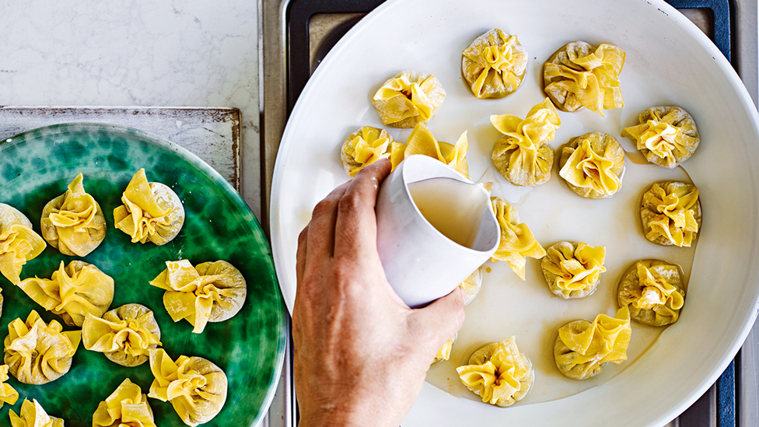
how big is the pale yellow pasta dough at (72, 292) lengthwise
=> 6.0 centimetres
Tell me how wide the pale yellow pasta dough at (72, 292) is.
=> 4.1 centimetres
